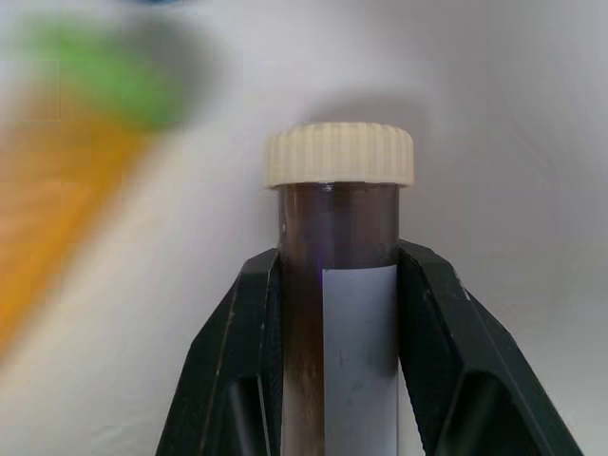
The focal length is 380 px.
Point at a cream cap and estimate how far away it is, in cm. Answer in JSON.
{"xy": [315, 152], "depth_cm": 7.5}
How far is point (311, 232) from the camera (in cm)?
7.8
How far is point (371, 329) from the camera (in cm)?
7.7
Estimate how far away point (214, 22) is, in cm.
10.8
